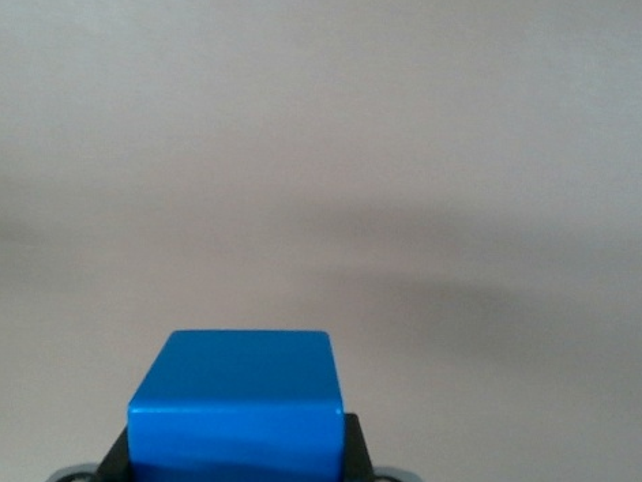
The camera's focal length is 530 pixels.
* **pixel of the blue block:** [233, 454]
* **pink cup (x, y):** can't see any pink cup
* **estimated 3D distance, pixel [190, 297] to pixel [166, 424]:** 34.1 cm
